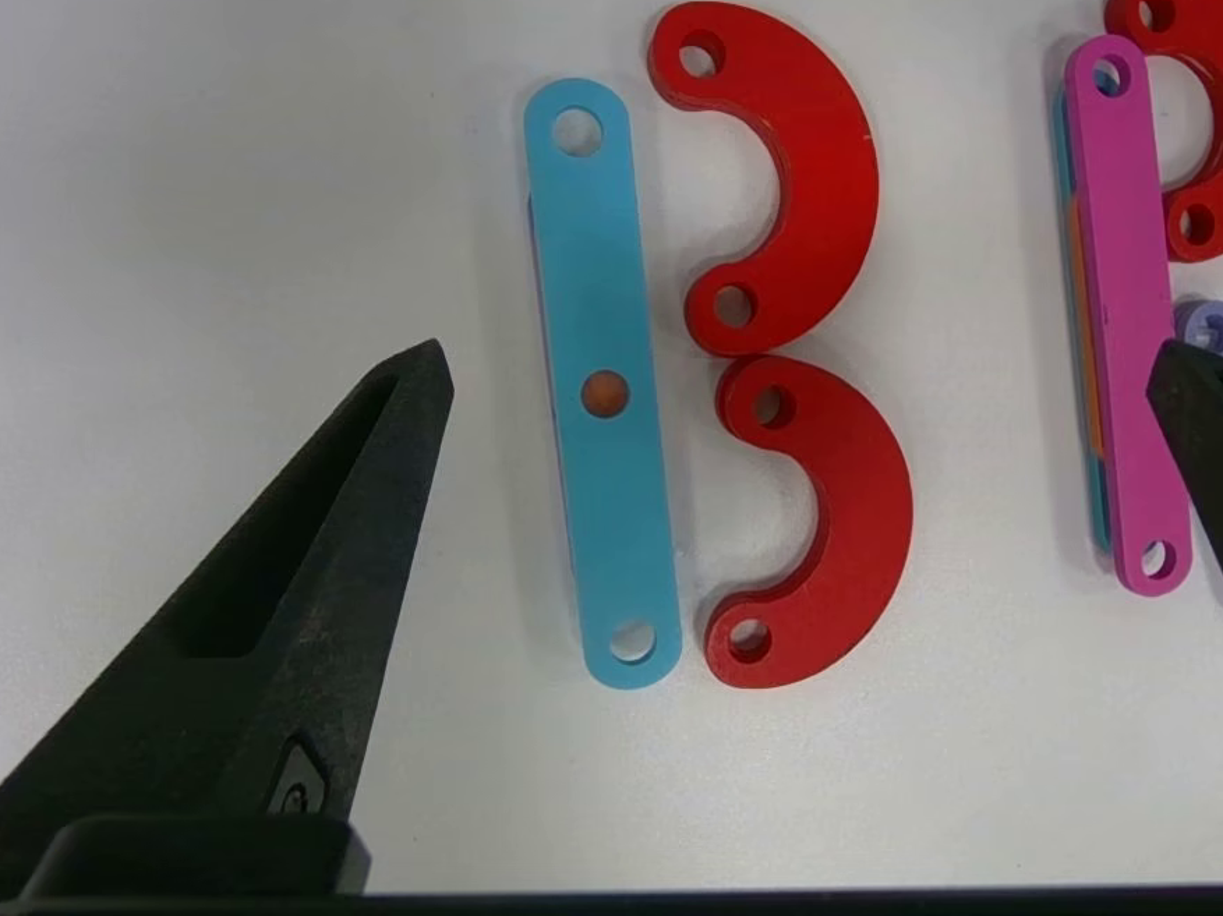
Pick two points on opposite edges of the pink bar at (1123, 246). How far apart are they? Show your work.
Actual size ≈ 13.0 cm
Endpoints: (1102, 37), (1159, 595)
Apparent size = √((1159 − 1102)² + (595 − 37)²) = 561 px
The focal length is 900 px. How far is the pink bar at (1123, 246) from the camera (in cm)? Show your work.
Depth = focal length × actual size ÷ apparent size = 900 × 13.0 ÷ 561 = 20.9 cm
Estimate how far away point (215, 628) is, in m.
0.075
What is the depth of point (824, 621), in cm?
19.7
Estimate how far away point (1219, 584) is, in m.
0.233
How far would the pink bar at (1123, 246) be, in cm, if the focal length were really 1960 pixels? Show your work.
Depth = focal length × actual size ÷ apparent size = 1960 × 13.0 ÷ 561 = 45.4 cm
